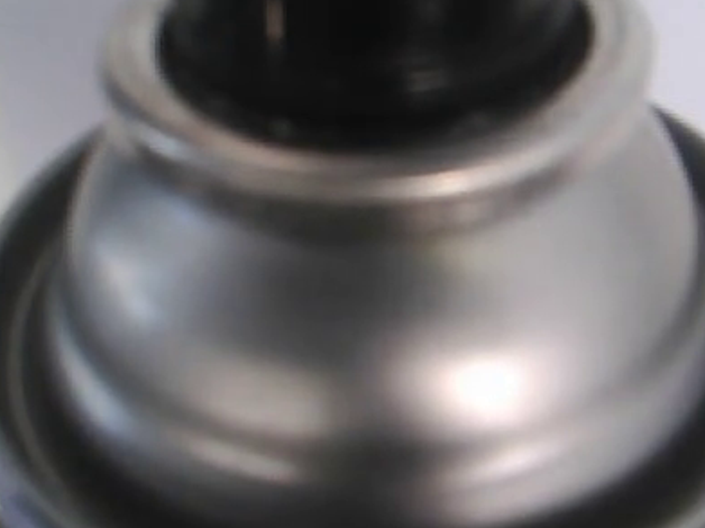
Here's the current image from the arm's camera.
how far away is the spot at (680, 123) from the camera in this shot
In cm, please.
approximately 19 cm
Is the gap between the camera and the spot at (65, 45) smaller than 34 cm?
yep
What distance separates the spot at (96, 105) from the camera (cm)?
approximately 19 cm
Estimate depth: the spot at (36, 118). In cm, please.
approximately 19 cm
